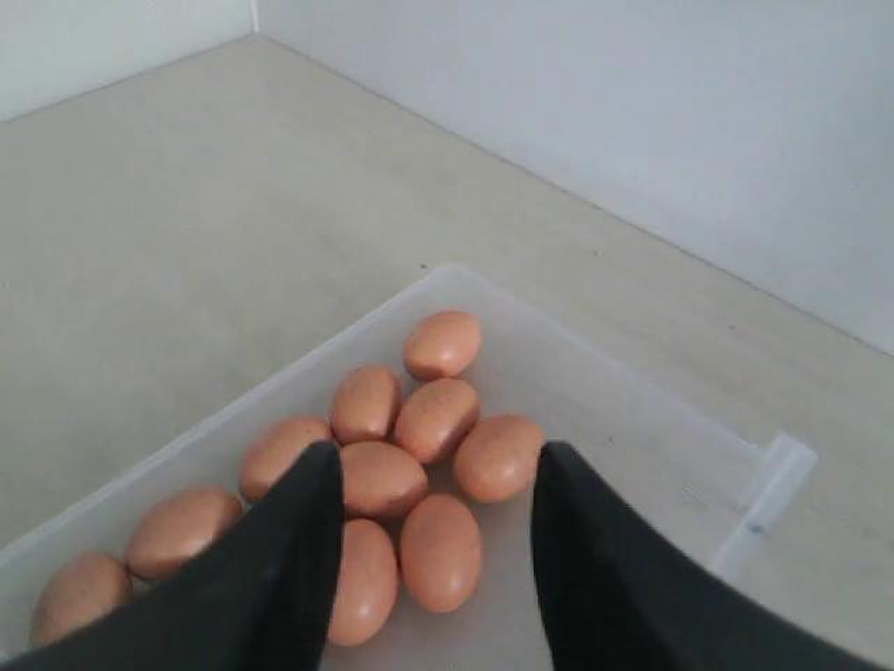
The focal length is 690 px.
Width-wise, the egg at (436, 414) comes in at 39 mm.
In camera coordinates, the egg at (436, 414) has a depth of 393 mm.
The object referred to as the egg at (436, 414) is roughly 55 mm long.
